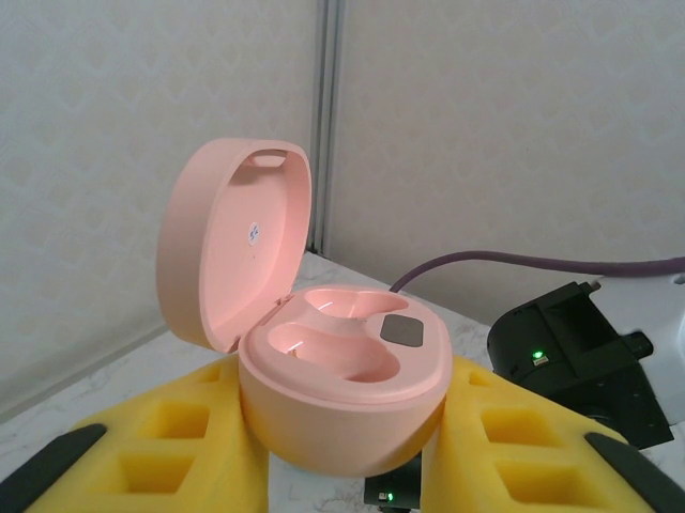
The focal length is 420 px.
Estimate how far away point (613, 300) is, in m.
0.205
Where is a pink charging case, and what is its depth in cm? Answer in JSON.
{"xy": [346, 368], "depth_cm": 7.9}
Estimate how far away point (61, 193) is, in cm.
45.1
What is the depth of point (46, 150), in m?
0.424
